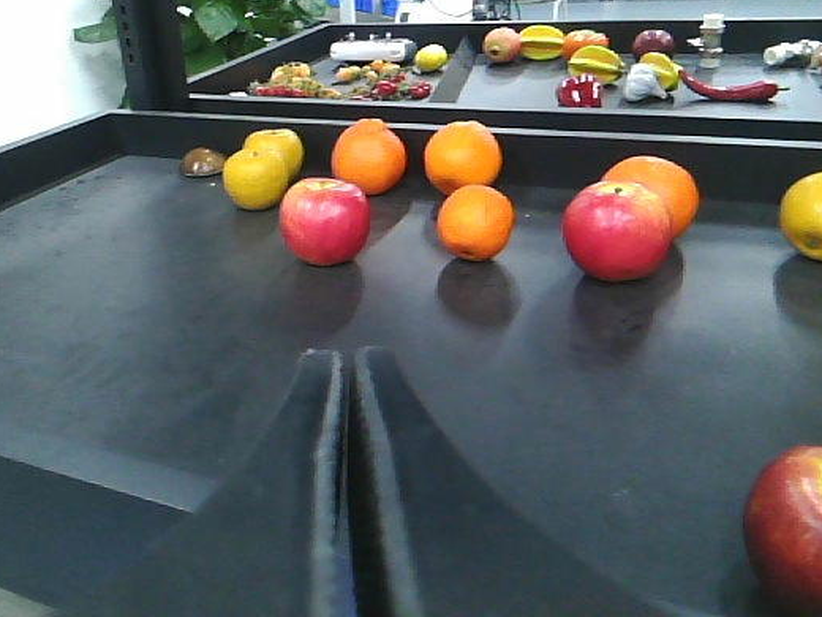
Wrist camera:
Pick the nearer of the lemon at (255, 174) and the pale round fruit at (816, 201).

The pale round fruit

How much is the width of the lemon at (255, 174)? In millimeters, please.

80 mm

If I drew a straight line from the pale round fruit at (816, 201) to the lemon at (255, 174), how long would it be? In millimeters, please.

590 mm

